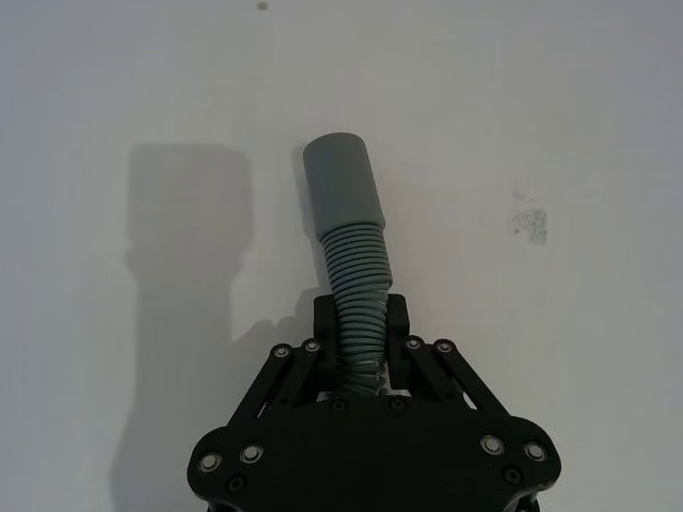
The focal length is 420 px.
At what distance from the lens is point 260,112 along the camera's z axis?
18.0cm

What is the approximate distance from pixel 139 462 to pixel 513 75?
0.735ft

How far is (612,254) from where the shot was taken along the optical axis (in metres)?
0.179

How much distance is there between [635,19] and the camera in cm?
21.0

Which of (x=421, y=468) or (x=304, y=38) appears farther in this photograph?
(x=304, y=38)

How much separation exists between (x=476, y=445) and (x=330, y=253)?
0.089m

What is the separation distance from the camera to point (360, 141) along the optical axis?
172 millimetres

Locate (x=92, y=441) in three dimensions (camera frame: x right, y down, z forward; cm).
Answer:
(-8.7, 6.4, 14.3)

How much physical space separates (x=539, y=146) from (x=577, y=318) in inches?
3.06

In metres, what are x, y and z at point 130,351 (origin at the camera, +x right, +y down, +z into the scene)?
(-0.077, 0.035, 0.151)

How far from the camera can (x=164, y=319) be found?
0.154 m

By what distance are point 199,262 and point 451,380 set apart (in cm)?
10.2

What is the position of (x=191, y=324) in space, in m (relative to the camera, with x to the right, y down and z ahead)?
(-0.056, 0.025, 0.155)

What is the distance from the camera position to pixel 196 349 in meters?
0.152

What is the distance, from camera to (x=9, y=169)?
0.166 meters

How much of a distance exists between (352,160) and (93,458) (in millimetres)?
142

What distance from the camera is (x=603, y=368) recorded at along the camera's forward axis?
164mm

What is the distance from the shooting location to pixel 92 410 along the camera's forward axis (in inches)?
5.73

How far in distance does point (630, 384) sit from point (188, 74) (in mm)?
224

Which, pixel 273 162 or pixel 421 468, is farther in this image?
pixel 273 162

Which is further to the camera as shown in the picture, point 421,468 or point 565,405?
point 565,405
